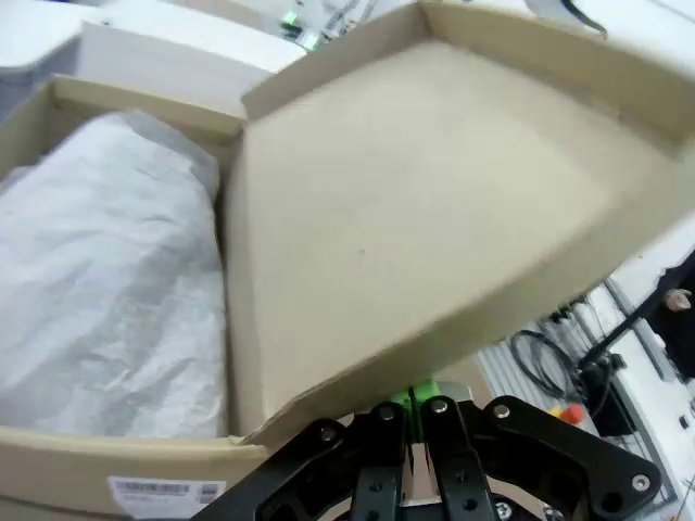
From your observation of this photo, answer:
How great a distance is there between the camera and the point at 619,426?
2.240 ft

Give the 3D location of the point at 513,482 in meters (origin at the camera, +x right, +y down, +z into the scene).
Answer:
(0.045, 0.058, 0.096)

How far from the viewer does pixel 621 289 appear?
1109 millimetres

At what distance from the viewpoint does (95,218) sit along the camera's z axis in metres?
0.215

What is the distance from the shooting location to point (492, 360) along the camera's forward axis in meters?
0.666

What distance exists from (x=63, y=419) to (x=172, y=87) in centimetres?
45.7

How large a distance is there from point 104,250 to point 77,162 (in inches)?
3.56

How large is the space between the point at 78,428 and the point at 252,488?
0.145m

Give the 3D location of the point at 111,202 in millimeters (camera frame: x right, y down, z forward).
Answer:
(-168, -53, 231)

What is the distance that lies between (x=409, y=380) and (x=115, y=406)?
159 mm

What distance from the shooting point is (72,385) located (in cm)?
16.3

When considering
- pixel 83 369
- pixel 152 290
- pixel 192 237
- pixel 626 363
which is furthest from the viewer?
pixel 626 363

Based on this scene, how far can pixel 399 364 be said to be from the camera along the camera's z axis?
0.107 m

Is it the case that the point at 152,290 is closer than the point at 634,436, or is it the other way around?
the point at 152,290

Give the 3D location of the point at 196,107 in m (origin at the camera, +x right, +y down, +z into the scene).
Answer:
(-0.170, -0.183, 0.368)

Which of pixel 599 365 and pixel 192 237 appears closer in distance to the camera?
pixel 192 237

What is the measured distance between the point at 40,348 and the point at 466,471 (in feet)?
0.681

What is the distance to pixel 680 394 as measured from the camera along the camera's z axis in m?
0.893

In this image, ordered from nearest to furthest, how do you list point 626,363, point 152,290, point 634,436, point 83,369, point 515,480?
point 515,480 < point 83,369 < point 152,290 < point 634,436 < point 626,363

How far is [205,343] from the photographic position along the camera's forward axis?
0.772ft

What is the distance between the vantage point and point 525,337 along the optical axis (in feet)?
2.532

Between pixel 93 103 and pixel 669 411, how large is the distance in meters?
1.329

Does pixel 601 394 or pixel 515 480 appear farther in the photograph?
pixel 601 394
